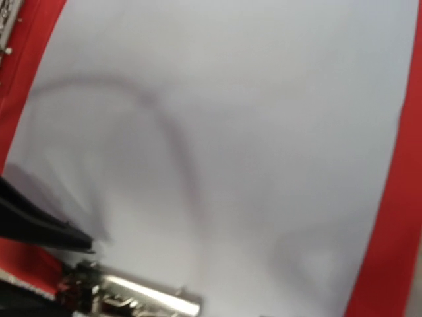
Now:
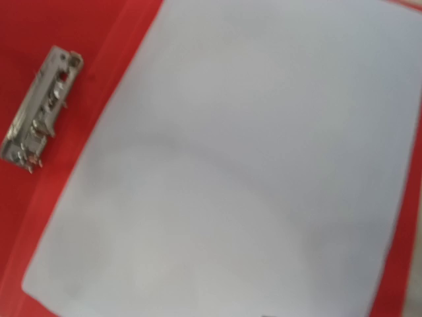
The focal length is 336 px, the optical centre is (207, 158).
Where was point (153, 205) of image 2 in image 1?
[104, 110]
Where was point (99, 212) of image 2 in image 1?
[53, 128]
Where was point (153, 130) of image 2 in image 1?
[104, 30]
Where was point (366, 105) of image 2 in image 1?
out of view
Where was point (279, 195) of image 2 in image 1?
[247, 77]
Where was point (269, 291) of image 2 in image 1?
[239, 199]
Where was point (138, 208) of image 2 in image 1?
[89, 117]
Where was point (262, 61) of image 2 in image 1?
out of view
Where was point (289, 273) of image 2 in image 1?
[263, 173]
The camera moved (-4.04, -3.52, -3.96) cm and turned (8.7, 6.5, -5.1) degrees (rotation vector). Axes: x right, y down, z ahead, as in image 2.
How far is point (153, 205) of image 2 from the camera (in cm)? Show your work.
Match in image 1: (104, 110)
Lens distortion: small
Corrected for the turn = (104, 110) rotated by (-8.7, -6.5, 5.1) degrees = (65, 149)
Shift in x = 65 - 153 = -88 px
Pixels from centre = 65 - 207 = -142 px
Depth = (focal length · move right - pixels from centre · move ahead) / shift = (336 · (-4.04) - (-142) · (-3.96)) / (-88) = (-1357.44 - 562.32) / (-88) = -1919.76 / (-88) = 21.8 cm
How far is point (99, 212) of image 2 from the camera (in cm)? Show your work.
Match in image 1: (53, 128)
Lens distortion: too large to triangulate
Estimated depth ≈ 22.1 cm
